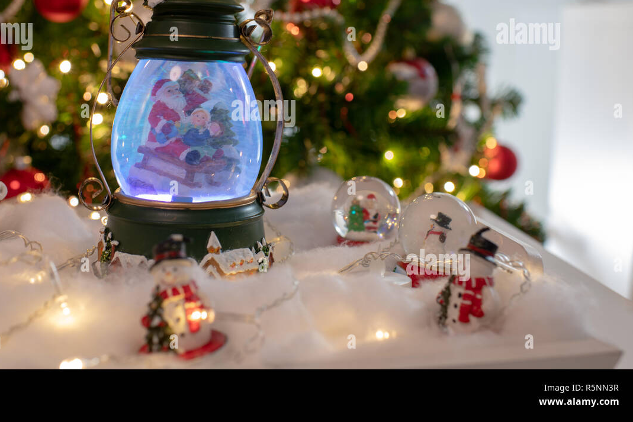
Give your best guess for how wide the glass globe at (186, 132) is.

107 millimeters

length the miniature house figurine at (235, 258) please

52 millimeters

